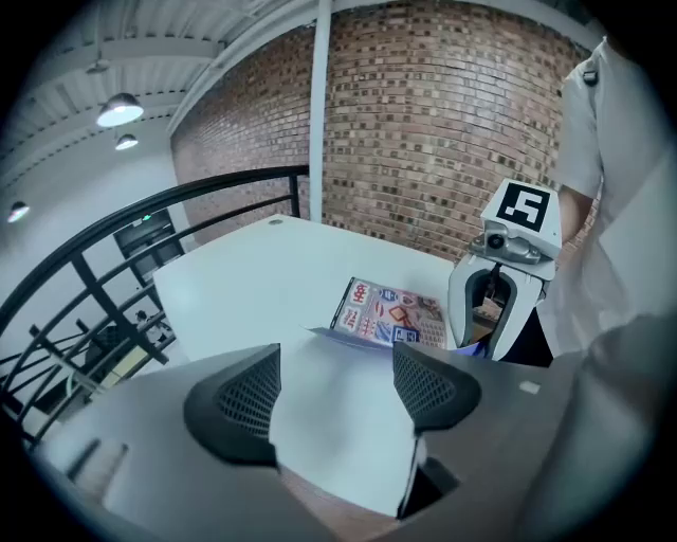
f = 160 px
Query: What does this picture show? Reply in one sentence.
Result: A fisheye view from a gripper looks over a white table with a colourful printed item on it, while another gripper with a black-and-white marker reaches in from the right, with a brick wall and a black railing behind.
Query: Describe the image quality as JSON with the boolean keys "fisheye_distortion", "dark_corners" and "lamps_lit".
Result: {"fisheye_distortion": true, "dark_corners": true, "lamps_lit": true}
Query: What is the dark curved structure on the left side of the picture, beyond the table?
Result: It is a black metal railing.
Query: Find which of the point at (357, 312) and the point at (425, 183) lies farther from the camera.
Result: the point at (425, 183)
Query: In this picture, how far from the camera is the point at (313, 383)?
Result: 7.8 in
